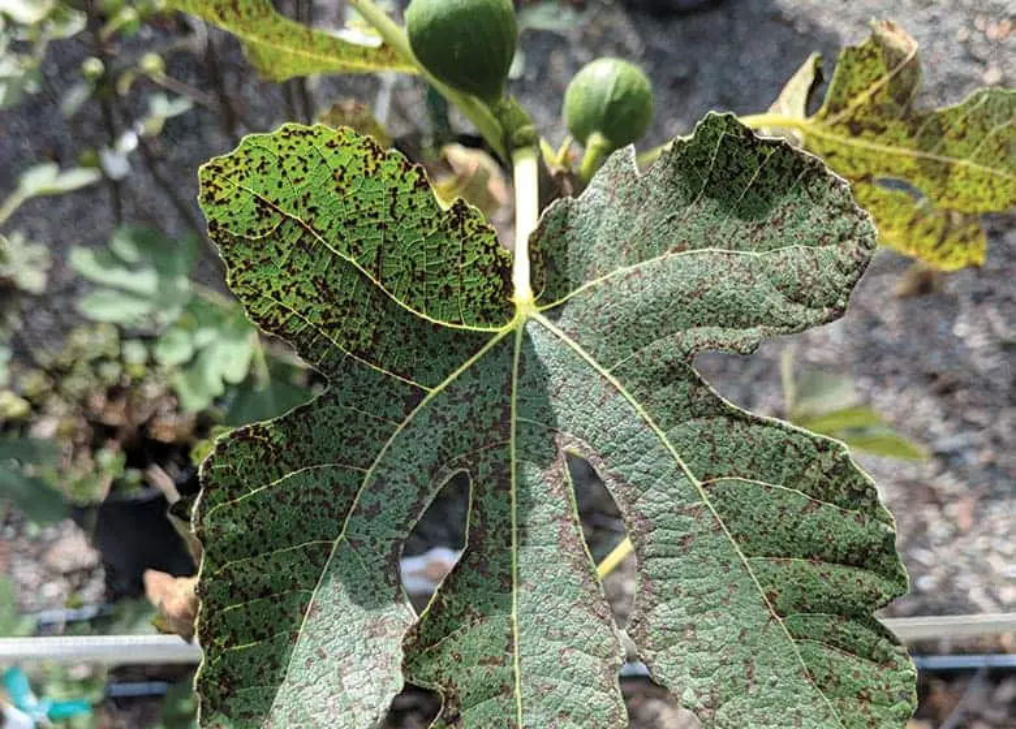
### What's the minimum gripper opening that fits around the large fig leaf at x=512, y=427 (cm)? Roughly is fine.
The physical width of the large fig leaf at x=512, y=427 comes out to 15 cm.

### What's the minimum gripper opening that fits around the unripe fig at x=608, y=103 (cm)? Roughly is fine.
The physical width of the unripe fig at x=608, y=103 comes out to 3 cm.

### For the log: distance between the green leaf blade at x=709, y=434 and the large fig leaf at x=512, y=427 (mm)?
The green leaf blade at x=709, y=434 and the large fig leaf at x=512, y=427 are 49 mm apart.

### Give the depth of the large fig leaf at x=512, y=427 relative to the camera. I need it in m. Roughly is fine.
From the viewpoint of this photo, the large fig leaf at x=512, y=427 is 0.36 m away.

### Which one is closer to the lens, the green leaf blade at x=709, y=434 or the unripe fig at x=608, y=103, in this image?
Depth-wise, of the green leaf blade at x=709, y=434 and the unripe fig at x=608, y=103, the nearer is the green leaf blade.

